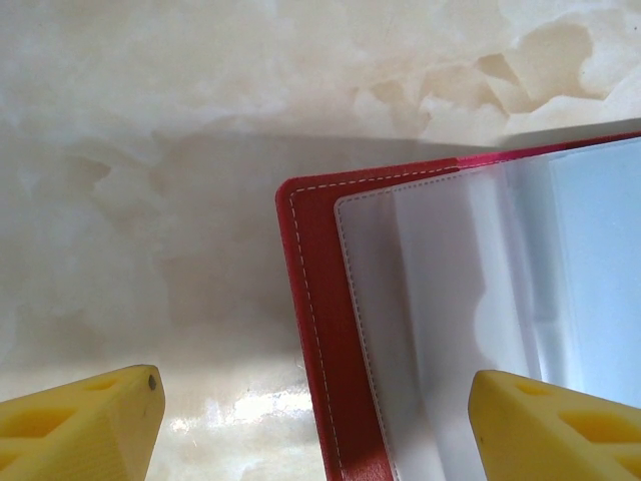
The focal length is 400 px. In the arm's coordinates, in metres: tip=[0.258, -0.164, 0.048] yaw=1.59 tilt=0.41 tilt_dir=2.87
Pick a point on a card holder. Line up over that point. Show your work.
Card holder: at (321, 331)
Where the gripper would land: (306, 351)
Error right in the picture ≈ 0.005 m
Error up in the picture ≈ 0.006 m
Picture right, in the arm's axes = (cos(yaw), sin(yaw)) = (cos(1.59), sin(1.59)) = (-0.019, 1.000)
Picture up, in the arm's axes = (-sin(yaw), cos(yaw)) = (-1.000, -0.019)
Move = error right · picture right + error up · picture up = 0.005 · (-0.019, 1.000) + 0.006 · (-1.000, -0.019) = (-0.006, 0.005) m
Target = tip + move = (0.258, -0.164) + (-0.006, 0.005) = (0.252, -0.159) m
Distance to move = √((-0.006)² + 0.005²) = 0.008 m
Lined up already (within 0.02 m)? 0.008 < 0.02, so yes
